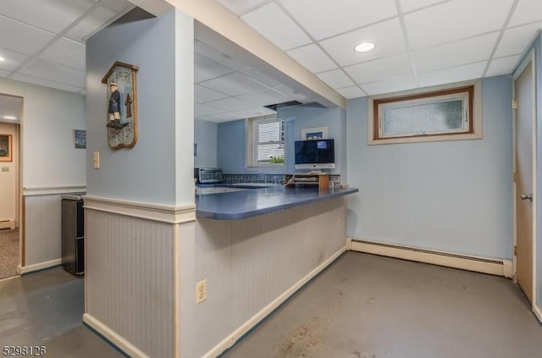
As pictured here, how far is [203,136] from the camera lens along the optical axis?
558 cm

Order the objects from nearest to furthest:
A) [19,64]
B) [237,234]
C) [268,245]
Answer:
[237,234]
[268,245]
[19,64]

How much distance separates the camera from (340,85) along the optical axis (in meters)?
3.46

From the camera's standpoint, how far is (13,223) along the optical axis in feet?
18.3

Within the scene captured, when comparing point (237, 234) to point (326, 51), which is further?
point (326, 51)

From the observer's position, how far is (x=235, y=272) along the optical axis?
6.27ft

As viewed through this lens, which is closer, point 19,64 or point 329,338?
point 329,338

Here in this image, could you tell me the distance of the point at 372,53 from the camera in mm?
2516

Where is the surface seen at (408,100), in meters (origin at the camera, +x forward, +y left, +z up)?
(3.66, -1.91, 1.10)

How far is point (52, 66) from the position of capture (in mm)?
2756

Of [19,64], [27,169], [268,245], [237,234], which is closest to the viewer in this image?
[237,234]

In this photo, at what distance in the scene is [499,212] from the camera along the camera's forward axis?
3111 mm

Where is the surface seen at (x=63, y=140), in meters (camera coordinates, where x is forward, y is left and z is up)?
(3.57, 2.83, 0.52)

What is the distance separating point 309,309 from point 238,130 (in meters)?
4.03

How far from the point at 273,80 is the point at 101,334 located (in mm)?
2987

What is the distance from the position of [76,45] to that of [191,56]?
4.98 feet

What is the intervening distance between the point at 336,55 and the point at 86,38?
7.25 feet

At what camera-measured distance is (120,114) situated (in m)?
1.81

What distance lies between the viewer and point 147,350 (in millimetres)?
1644

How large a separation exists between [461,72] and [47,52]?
4.27 metres

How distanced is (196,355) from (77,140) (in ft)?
11.5

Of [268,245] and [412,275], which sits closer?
[268,245]

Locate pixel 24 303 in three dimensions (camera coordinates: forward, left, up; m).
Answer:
(2.44, 2.28, -1.16)
